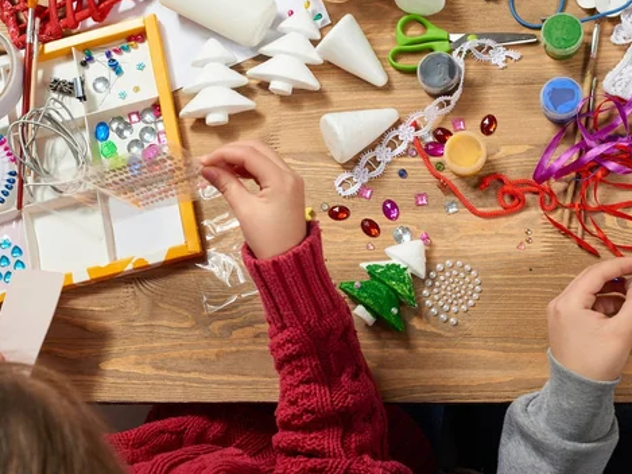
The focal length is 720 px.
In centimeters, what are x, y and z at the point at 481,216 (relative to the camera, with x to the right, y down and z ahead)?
(20, -3, 88)

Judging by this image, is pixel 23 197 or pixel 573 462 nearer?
pixel 573 462

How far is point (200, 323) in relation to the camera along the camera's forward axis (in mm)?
917

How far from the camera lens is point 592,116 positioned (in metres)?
0.88

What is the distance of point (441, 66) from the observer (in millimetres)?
902

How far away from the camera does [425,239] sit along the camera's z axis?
887 mm

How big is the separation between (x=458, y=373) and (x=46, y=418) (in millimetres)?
472

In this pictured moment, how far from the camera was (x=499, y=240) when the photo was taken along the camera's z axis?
88cm

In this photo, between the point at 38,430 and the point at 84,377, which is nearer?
the point at 38,430

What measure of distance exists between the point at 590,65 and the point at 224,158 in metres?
0.47

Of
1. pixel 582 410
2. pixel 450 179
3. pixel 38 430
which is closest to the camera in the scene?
pixel 38 430

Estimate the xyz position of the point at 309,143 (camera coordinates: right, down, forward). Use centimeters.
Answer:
(-1, -12, 94)

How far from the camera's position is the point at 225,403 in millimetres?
932

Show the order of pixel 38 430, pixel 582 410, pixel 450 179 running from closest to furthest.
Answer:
pixel 38 430 < pixel 582 410 < pixel 450 179

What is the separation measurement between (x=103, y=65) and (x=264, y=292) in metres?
0.43

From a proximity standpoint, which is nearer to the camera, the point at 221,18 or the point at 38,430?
the point at 38,430

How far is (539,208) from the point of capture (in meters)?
0.88

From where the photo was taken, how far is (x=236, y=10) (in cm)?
94

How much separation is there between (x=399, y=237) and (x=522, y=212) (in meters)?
0.15

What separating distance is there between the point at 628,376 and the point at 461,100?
15.2 inches

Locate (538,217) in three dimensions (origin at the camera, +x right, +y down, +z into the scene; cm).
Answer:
(27, -2, 88)

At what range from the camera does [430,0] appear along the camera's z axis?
0.91 meters

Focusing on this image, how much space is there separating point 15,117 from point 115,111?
5.6 inches
